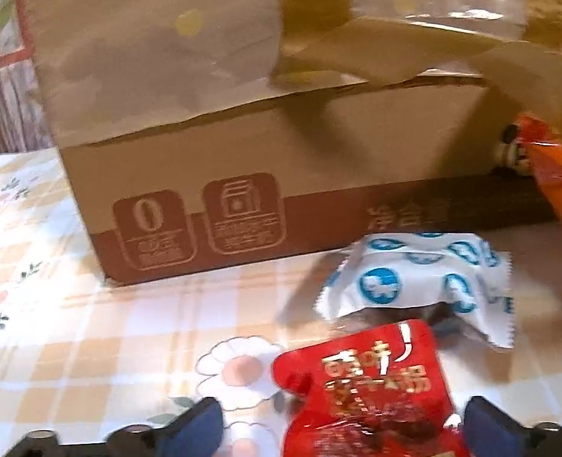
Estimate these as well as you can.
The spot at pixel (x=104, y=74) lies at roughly 17 cm from the camera.
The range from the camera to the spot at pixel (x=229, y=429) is 15 cm.
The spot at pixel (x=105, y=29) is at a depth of 16 cm.
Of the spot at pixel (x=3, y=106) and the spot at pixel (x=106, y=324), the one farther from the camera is the spot at pixel (x=3, y=106).
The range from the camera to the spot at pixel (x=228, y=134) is 19 cm.
